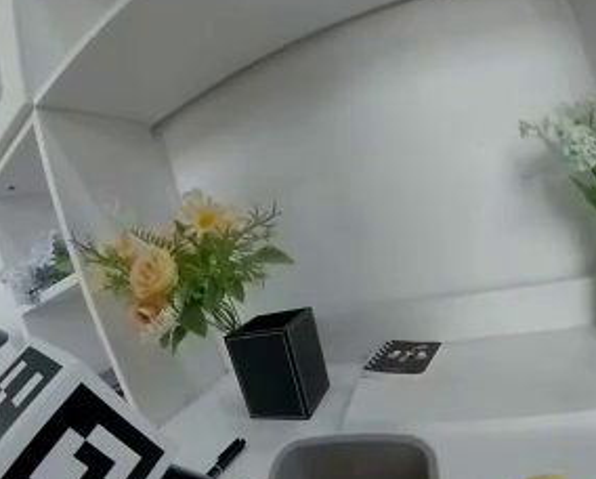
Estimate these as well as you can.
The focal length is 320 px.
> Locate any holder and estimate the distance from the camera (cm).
(355,477), 14.6cm
